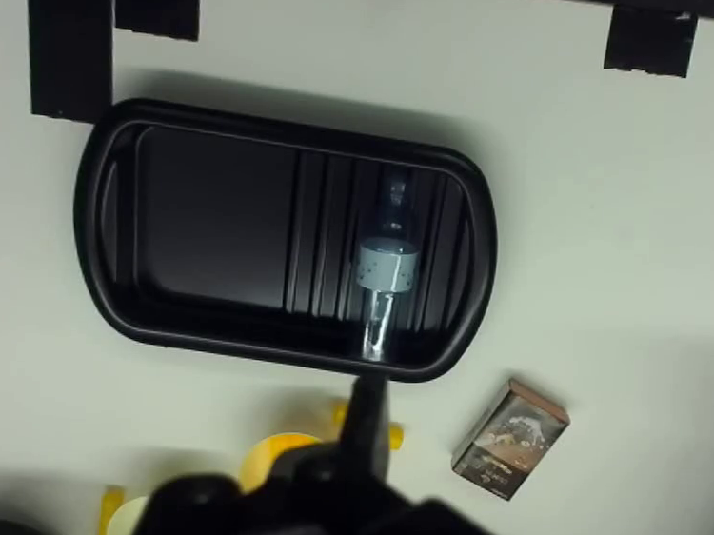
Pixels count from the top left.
> Which way, right or left, is the wrong direction to pan the camera to centre the small box at column 518, row 429?
Left
> If told to leave out the narrower object, which of the small box at column 518, row 429 or the black tray at column 227, row 196 would you keep?
The black tray
> From one position equally far from both, which of the black tray at column 227, row 196 or the small box at column 518, row 429 would still fit entirely in the frame at a tighter zoom?
The small box
